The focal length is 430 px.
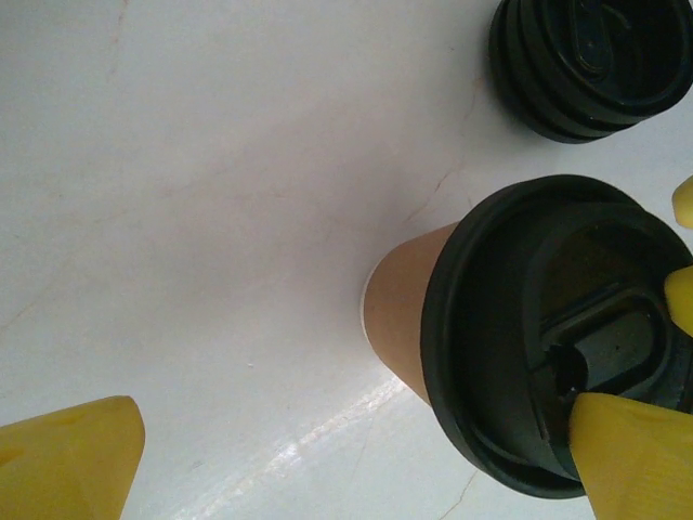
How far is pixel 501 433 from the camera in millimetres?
98

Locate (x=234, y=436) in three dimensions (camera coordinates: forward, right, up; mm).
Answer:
(177, -47, -74)

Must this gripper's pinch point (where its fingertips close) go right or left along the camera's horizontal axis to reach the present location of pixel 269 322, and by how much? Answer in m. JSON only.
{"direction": "left", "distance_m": 0.035}

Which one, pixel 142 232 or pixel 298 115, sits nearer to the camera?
pixel 142 232

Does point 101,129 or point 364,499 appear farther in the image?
point 364,499

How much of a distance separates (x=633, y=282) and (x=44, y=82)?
0.206 meters

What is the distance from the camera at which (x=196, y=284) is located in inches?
6.82

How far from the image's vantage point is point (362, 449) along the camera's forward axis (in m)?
0.195

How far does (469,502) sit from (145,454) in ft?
0.510

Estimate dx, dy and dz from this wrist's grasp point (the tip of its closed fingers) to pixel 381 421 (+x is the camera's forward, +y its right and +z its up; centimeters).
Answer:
(10.5, 1.5, -4.1)

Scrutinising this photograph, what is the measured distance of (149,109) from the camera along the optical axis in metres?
0.169

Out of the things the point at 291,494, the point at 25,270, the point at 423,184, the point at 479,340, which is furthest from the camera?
the point at 423,184

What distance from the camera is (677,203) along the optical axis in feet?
0.499

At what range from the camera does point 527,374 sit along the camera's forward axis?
0.293 ft

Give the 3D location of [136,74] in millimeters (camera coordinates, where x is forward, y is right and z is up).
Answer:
(167, -83, 73)

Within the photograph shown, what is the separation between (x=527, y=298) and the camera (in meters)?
0.094

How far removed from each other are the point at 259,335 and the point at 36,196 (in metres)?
0.099

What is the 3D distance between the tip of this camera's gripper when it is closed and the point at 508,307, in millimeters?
42

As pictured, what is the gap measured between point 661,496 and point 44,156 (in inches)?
7.90

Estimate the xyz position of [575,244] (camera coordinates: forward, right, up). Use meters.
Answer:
(0.106, 0.057, 0.004)

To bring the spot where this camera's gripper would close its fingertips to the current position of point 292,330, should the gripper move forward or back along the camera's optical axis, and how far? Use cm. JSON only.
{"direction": "forward", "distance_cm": 9.2}

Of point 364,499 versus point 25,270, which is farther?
point 364,499

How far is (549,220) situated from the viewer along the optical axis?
0.342ft

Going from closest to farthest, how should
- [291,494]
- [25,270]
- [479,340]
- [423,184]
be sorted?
[479,340] → [25,270] → [291,494] → [423,184]

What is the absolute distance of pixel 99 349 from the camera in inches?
6.36

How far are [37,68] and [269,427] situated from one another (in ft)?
0.545

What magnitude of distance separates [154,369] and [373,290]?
0.307ft
